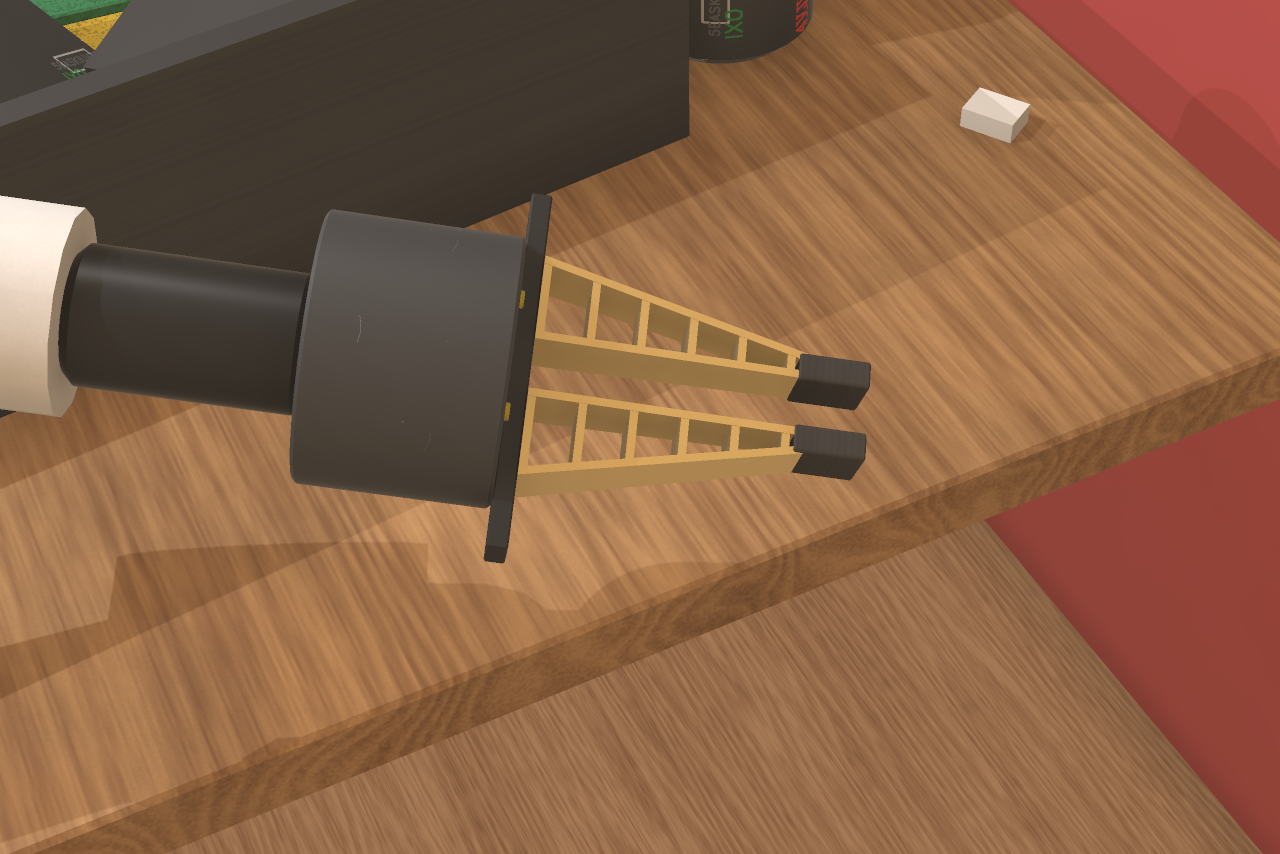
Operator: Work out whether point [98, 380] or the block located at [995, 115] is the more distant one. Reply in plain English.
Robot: It's the block located at [995, 115].
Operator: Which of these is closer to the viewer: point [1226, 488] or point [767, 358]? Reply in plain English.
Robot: Point [767, 358] is closest.
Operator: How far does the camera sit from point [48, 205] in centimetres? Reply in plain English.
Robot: 55.2 cm or so.
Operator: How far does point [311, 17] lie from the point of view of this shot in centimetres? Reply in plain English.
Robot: Looks like 70.5 cm.
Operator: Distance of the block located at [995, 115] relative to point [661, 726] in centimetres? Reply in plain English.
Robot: Roughly 67.4 cm in a straight line.
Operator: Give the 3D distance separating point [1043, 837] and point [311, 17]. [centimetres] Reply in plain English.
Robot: Just about 84.7 cm.
